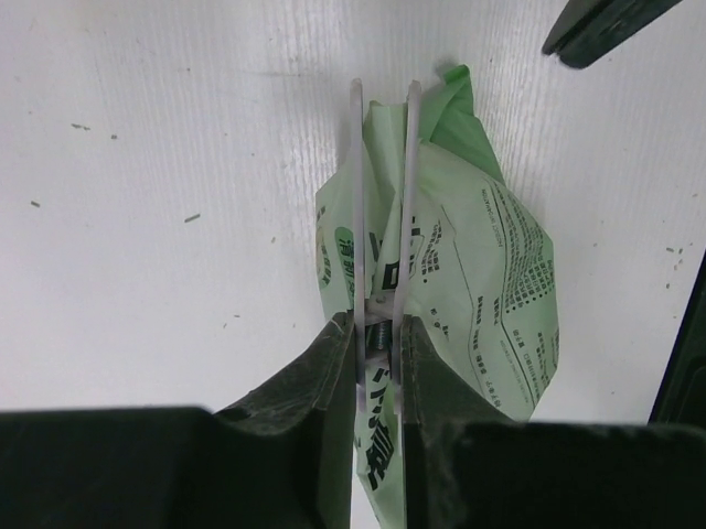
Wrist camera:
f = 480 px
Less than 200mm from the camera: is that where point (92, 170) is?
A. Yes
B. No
B
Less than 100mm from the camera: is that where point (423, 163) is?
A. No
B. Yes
A
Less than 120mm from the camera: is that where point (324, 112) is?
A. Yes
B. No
B
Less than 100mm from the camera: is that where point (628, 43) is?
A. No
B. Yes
A
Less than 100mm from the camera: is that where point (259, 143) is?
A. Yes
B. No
B
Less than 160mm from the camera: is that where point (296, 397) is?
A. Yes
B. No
A
